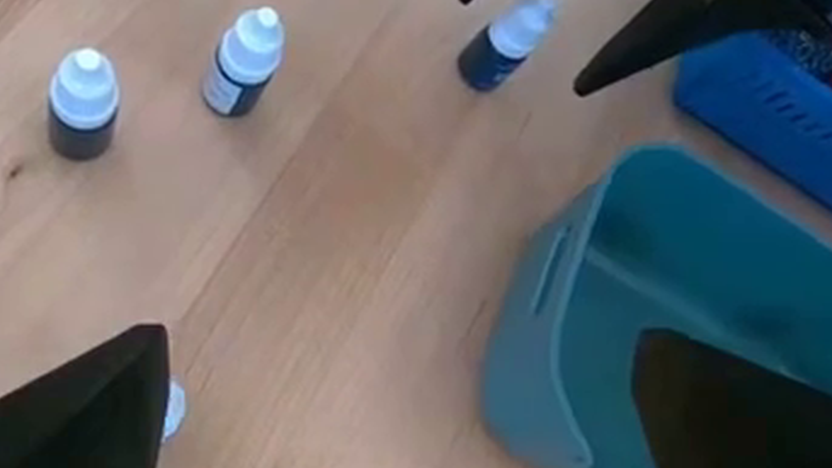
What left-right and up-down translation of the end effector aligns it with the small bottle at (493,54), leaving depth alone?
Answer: Right by 46mm / up by 15mm.
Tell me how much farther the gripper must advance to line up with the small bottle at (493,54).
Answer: Approximately 190mm.
